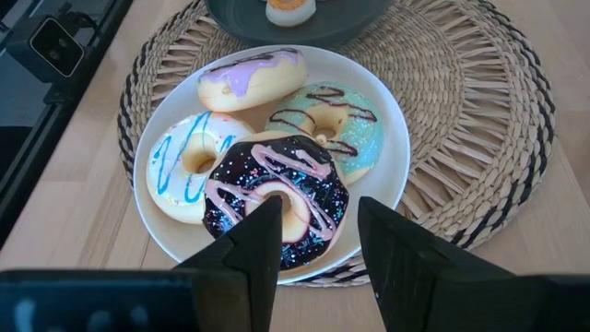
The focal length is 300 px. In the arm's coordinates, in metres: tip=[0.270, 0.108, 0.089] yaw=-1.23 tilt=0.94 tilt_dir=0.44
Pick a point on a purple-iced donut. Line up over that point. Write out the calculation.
Purple-iced donut: pixel (253, 79)
Where the gripper would land: (328, 266)
Offset right in the image ≈ -0.042 m
Offset up in the image ≈ 0.114 m
Image right, in the arm's axes = (cos(yaw), sin(yaw)) = (cos(-1.23), sin(-1.23)) = (0.334, -0.942)
Image up, in the arm's axes = (-sin(yaw), cos(yaw)) = (0.942, 0.334)
Move = offset right * image right + offset up * image up = -0.042 * (0.334, -0.942) + 0.114 * (0.942, 0.334) = (0.093, 0.078) m
New position = tip + move = (0.270, 0.108) + (0.093, 0.078) = (0.363, 0.186) m
Length of the move = sqrt(0.093^2 + 0.078^2) = 0.121 m
Lined up before moving (within 0.02 m)? 0.121 >= 0.02, so no
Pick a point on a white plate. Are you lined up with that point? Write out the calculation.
White plate: pixel (162, 226)
Where the gripper would land: (328, 266)
Offset right in the image ≈ -0.101 m
Offset up in the image ≈ 0.025 m
Image right, in the arm's axes = (cos(yaw), sin(yaw)) = (cos(-1.23), sin(-1.23)) = (0.334, -0.942)
Image up, in the arm's axes = (-sin(yaw), cos(yaw)) = (0.942, 0.334)
Move = offset right * image right + offset up * image up = -0.101 * (0.334, -0.942) + 0.025 * (0.942, 0.334) = (-0.010, 0.103) m
New position = tip + move = (0.270, 0.108) + (-0.010, 0.103) = (0.260, 0.211) m
Length of the move = sqrt((-0.010)^2 + 0.103^2) = 0.103 m
Lined up (within 0.02 m)? 0.103 >= 0.02, so no
